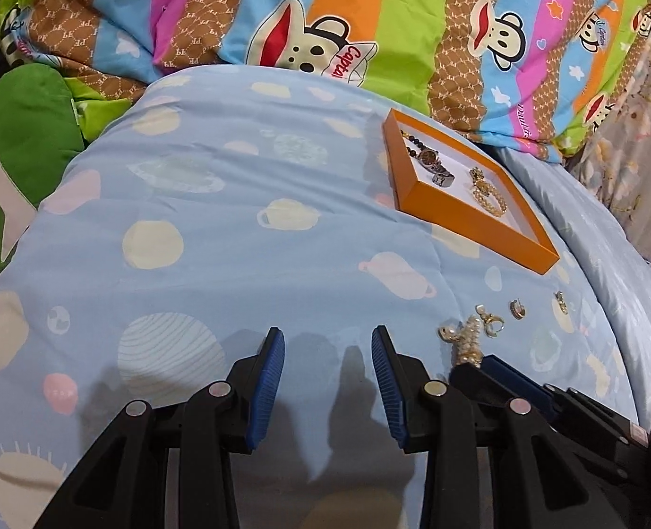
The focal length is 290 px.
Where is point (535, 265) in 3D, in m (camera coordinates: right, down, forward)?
(0.232, 0.003, 0.261)

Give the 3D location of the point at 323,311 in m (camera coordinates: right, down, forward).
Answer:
(-0.001, 0.025, 0.151)

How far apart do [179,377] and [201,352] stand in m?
0.015

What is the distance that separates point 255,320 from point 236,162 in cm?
13.1

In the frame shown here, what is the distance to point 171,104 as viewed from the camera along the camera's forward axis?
0.229 m

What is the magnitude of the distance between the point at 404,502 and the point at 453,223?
0.710ft

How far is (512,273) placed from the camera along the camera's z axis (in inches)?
9.69

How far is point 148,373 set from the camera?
0.099m

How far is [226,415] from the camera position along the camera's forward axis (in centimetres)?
7.1

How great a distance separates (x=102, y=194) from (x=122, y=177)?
0.020 metres

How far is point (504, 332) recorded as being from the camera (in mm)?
191

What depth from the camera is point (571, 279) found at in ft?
1.030

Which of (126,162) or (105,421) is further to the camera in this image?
(126,162)

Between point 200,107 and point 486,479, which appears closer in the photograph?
point 486,479

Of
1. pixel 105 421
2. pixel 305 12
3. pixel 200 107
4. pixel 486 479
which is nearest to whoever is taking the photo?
pixel 105 421

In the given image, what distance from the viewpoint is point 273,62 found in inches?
15.14

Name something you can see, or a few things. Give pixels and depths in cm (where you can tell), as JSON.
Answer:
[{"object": "green cushion", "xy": [9, 163]}, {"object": "pearls", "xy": [467, 337], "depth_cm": 16.3}]

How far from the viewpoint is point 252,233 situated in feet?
0.549
